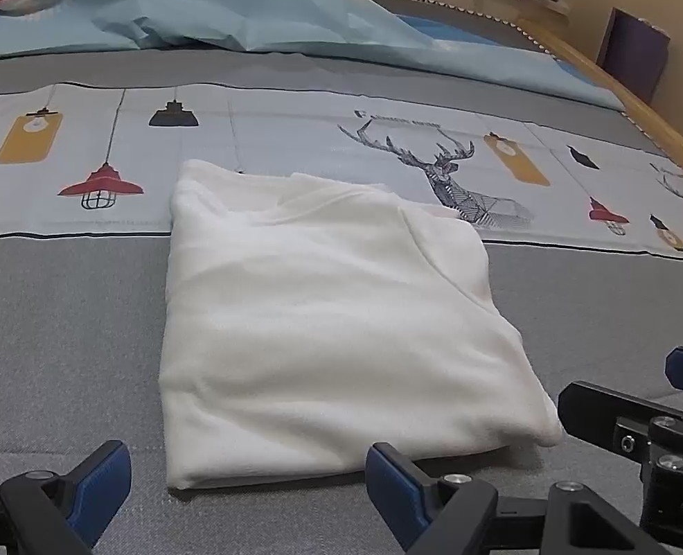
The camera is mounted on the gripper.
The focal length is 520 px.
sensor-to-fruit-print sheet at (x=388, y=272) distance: can't see any fruit-print sheet
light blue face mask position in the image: not in view
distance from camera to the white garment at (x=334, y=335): 31.1 cm
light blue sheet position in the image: (x=154, y=16)
